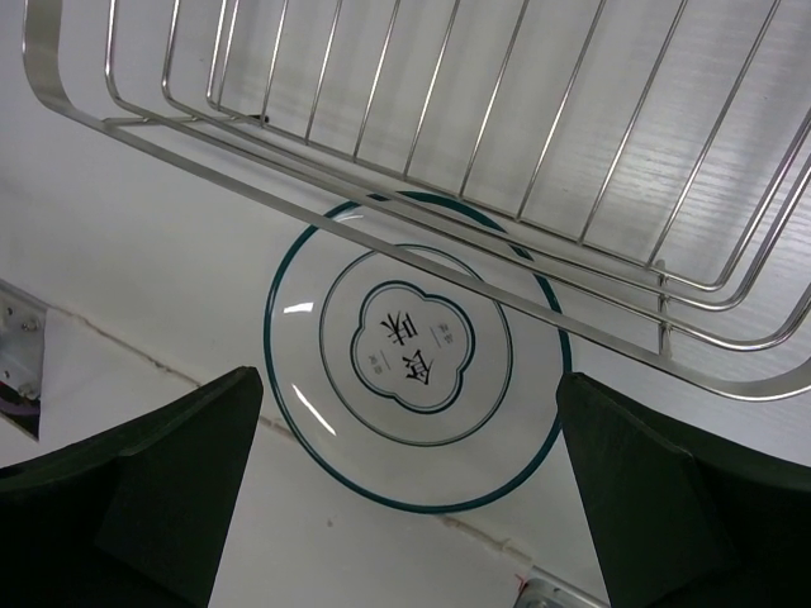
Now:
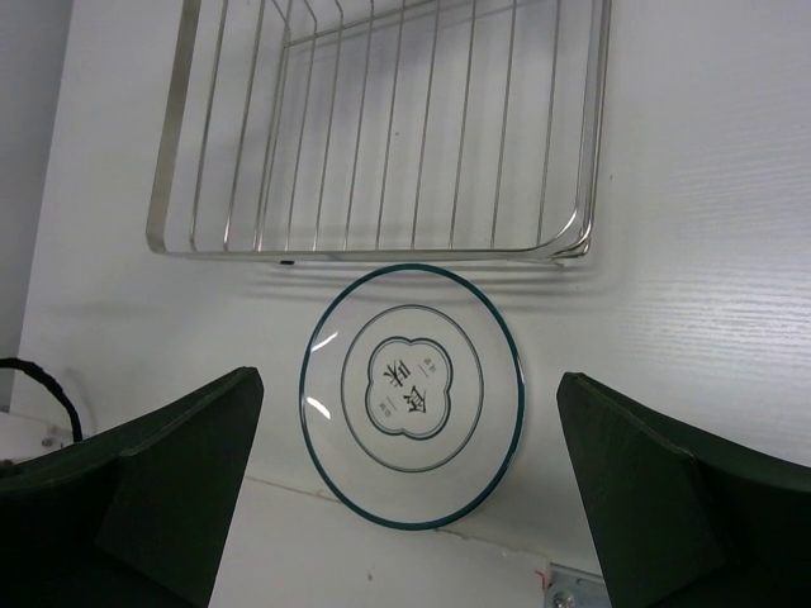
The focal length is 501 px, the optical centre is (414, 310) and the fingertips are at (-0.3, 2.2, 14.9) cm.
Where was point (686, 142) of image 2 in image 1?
out of view
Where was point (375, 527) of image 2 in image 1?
[345, 489]
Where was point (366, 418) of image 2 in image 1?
[349, 366]
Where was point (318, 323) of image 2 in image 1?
[302, 235]
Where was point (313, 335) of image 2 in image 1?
[291, 245]
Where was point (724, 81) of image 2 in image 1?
out of view
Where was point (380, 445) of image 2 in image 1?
[362, 400]
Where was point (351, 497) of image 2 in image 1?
[318, 448]
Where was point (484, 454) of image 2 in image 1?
[496, 452]
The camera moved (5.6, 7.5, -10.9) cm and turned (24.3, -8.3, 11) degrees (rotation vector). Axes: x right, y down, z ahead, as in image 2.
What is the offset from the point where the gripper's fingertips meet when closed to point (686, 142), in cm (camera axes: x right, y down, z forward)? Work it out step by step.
Same point in image 1: out of view, so can't triangulate
Depth ≈ 28.3 cm
Right of the camera ≈ 15.5 cm
Down from the camera ≈ -9.6 cm
Offset = (right, down, depth) - fingertips = (15.5, -9.6, 28.3) - (-0.3, 2.2, 14.9) = (15.8, -11.8, 13.4) cm
Between the fingers? no
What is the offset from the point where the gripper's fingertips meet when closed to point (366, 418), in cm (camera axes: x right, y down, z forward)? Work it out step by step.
Same point in image 1: (349, 366)
Lens distortion: small
Without the rotation = (349, 366) rotated by (-24.3, 8.3, -11) degrees = (455, 611)
Parallax in y = 611 - 418 = 193 px
Pixels from centre = 611 - 310 = 301 px
Depth = (focal length × move down - pixels from centre × move ahead) / parallax = (501 × 7.5 - 301 × (-10.9)) / 193 = (3757.5 - (-3280.9)) / 193 = 7038.4 / 193 = 36.5 cm
Right of the camera = (x - centre x) × depth / focal length = (366 - 414) × 36.5 / 501 = -3.5 cm
Down from the camera = (y - centre y) × depth / focal length = (418 - 310) × 36.5 / 501 = 7.9 cm
Offset = (right, down, depth) - fingertips = (-3.5, 7.9, 36.5) - (-0.3, 2.2, 14.9) = (-3.2, 5.7, 21.6) cm
Between the fingers? no
